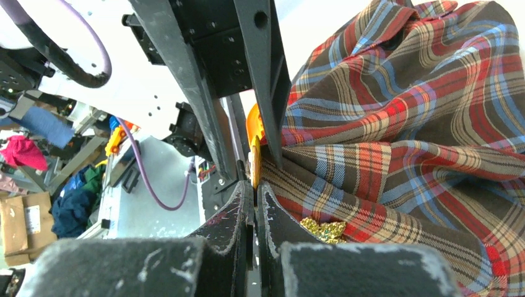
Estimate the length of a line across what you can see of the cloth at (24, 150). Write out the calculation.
Physical size ≈ 24.8 cm
Edge pixels: (22, 165), (27, 138)
Size in pixels = sqrt((27 - 22)^2 + (165 - 138)^2) = 27 px
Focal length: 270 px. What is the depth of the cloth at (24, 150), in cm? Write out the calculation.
Distance from the camera = focal length * physical size / size in pixels = 270 * 24.8 / 27 = 248.0 cm
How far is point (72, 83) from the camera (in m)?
0.380
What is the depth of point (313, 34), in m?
0.573
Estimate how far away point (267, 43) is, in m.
0.143
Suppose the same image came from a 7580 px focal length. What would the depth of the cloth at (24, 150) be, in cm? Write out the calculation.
Distance from the camera = focal length * physical size / size in pixels = 7580 * 24.8 / 27 = 6962.4 cm
